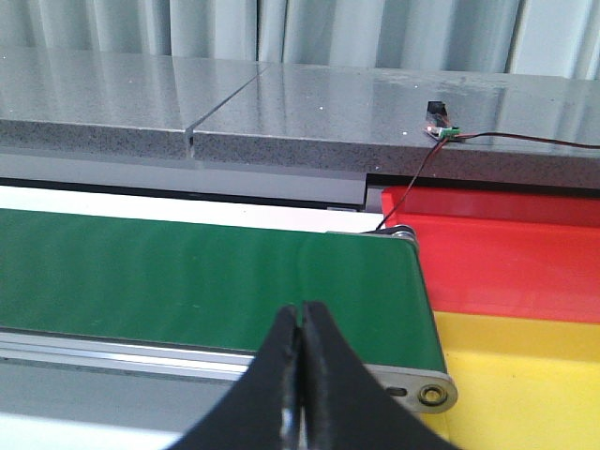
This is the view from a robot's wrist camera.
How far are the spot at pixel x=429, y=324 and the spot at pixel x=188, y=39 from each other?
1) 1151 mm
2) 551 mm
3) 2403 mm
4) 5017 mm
1
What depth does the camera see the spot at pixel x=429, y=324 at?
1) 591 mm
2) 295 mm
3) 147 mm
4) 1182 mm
2
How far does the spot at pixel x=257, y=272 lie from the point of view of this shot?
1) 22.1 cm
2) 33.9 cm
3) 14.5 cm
2
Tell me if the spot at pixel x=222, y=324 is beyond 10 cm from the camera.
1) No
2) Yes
2
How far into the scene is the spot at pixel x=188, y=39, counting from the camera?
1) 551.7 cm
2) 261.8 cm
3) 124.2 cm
3
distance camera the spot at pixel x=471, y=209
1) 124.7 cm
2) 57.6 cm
2
